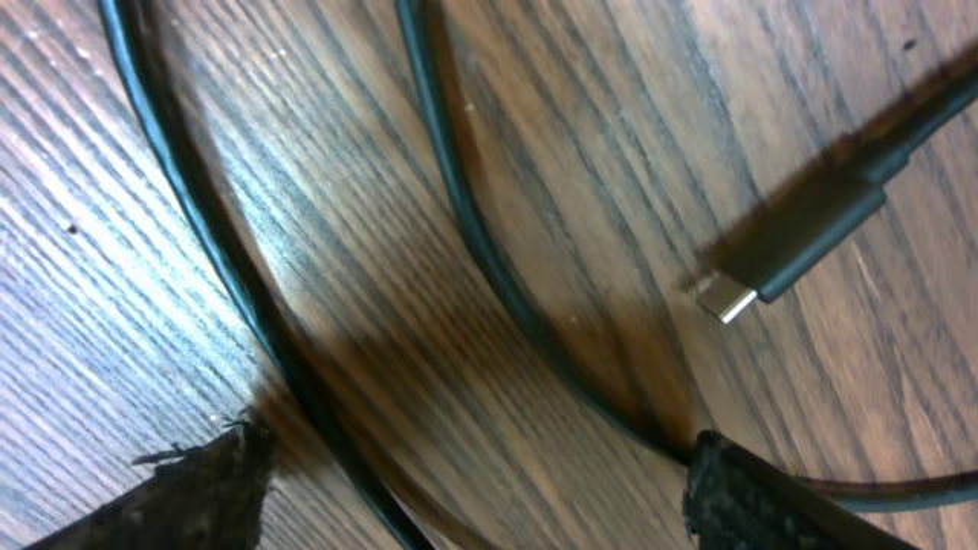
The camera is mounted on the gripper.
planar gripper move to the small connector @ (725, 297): right: 42 millimetres; up: 31 millimetres
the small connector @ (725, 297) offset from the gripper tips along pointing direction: 5 millimetres
